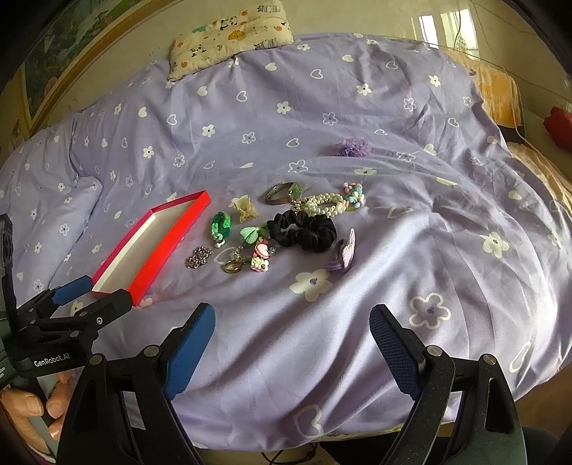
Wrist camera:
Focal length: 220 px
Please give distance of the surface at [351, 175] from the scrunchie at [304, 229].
about 15.9 centimetres
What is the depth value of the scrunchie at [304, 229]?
about 28.0 centimetres
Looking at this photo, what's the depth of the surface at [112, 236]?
about 48.2 centimetres
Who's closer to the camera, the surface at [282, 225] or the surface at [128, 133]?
the surface at [282, 225]
